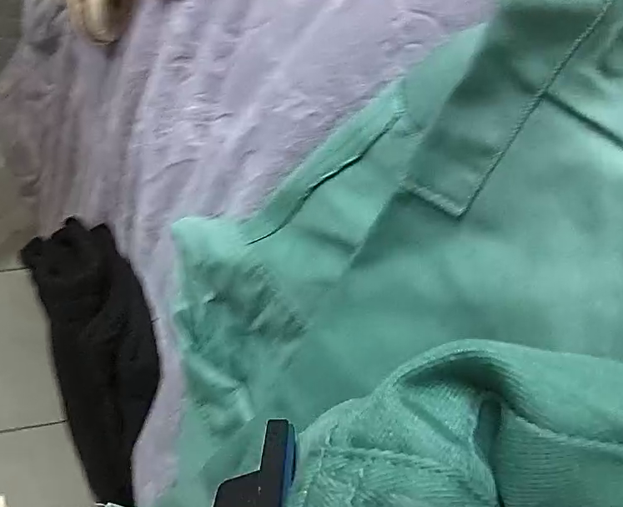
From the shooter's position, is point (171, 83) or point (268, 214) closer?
point (268, 214)

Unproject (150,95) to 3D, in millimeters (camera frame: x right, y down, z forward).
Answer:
(-154, -155, 466)

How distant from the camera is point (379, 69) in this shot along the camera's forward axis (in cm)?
19.2

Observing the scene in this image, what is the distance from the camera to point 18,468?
5.425 ft

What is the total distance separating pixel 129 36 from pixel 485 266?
0.520m

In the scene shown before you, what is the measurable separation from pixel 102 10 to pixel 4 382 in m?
1.839

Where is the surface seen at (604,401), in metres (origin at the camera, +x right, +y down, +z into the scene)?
(0.048, 0.023, 0.072)

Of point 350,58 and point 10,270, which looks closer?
point 350,58

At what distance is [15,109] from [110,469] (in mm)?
1083

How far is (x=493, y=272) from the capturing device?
0.495 feet

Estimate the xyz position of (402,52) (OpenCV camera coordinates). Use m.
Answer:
(0.034, -0.076, 0.181)

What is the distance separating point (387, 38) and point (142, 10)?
0.407m

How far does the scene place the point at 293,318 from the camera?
0.248 m

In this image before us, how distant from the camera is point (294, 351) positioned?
9.68 inches

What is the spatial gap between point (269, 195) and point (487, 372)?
0.200 meters

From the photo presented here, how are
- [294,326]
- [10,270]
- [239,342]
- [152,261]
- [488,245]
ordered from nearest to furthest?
[488,245]
[294,326]
[239,342]
[152,261]
[10,270]

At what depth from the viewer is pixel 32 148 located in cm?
122.8

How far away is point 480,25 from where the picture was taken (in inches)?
5.85

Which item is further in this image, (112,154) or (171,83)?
(112,154)

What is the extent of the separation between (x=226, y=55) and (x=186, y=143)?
3.77 inches

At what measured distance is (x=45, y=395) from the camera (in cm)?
187.3

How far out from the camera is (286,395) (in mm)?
248

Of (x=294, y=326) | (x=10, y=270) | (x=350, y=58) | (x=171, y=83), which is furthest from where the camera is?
(x=10, y=270)
